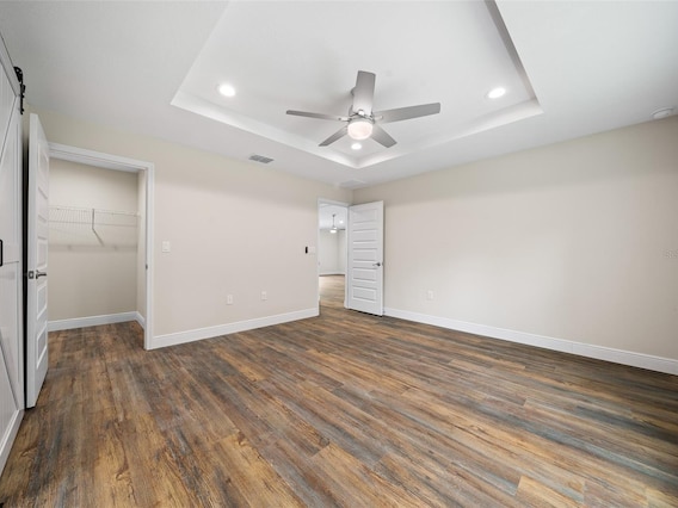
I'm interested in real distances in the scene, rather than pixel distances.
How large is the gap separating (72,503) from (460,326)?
420cm

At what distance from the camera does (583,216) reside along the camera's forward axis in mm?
3227

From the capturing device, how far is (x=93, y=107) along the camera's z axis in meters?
2.41

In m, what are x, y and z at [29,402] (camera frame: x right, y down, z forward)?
(-2.19, 1.05, 1.79)

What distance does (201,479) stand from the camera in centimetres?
134

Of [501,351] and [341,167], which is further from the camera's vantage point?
[341,167]

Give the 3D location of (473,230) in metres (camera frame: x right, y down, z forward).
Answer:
(1.91, -0.34, 4.06)

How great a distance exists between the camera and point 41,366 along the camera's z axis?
2.03 meters

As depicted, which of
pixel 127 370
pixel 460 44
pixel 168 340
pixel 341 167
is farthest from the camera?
pixel 341 167

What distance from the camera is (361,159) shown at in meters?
4.24

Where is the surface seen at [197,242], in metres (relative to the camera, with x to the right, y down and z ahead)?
(-1.87, -0.15, 3.45)

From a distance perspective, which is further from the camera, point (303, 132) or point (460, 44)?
point (303, 132)

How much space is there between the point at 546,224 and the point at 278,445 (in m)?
3.72

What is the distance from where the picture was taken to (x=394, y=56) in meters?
2.09

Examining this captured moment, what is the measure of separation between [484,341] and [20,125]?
496 centimetres

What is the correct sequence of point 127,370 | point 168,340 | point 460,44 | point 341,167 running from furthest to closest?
point 341,167, point 168,340, point 127,370, point 460,44

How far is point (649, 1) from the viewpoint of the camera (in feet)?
5.10

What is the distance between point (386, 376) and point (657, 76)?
3162mm

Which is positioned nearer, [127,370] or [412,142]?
[127,370]

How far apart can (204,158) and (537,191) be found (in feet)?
13.9

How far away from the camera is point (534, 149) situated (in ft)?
11.6

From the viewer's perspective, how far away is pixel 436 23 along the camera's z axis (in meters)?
1.80

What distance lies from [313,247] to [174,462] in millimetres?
3671
